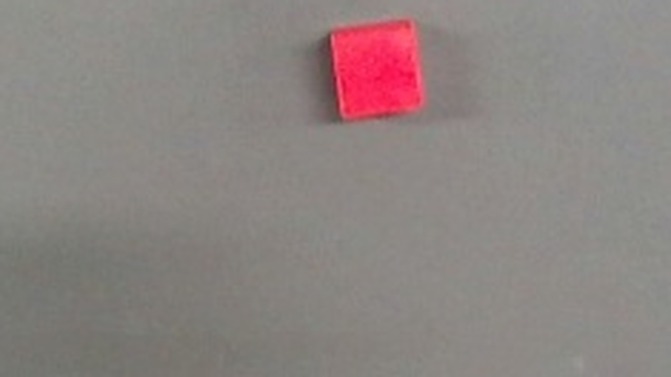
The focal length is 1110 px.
Question: I need the width of the red cube seen at x=375, y=72.
Answer: 4 centimetres

Question: How far is the red cube seen at x=375, y=72 from me, looking through this camera?
Answer: 47 centimetres

